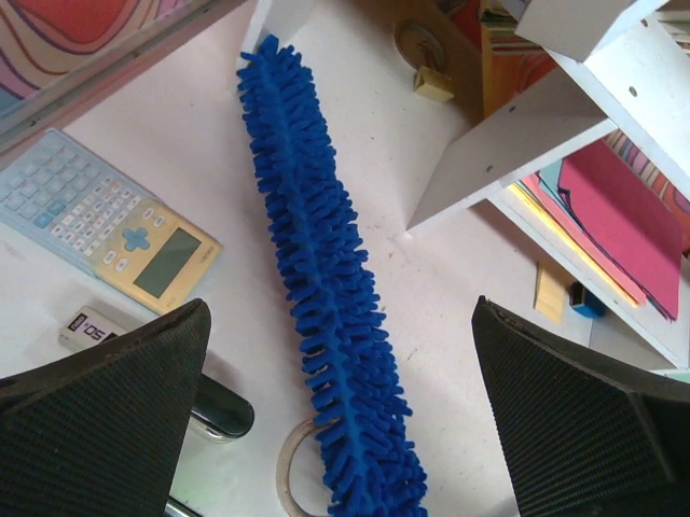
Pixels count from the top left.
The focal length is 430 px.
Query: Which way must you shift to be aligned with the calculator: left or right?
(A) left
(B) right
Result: A
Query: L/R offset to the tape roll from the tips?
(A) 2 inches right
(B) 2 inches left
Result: B
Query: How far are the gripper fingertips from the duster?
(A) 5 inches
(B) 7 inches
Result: B
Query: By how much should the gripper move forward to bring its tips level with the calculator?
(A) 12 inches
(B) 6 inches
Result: B
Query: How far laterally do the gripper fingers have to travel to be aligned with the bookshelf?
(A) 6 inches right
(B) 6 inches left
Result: A
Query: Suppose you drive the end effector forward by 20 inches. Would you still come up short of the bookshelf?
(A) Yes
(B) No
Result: B
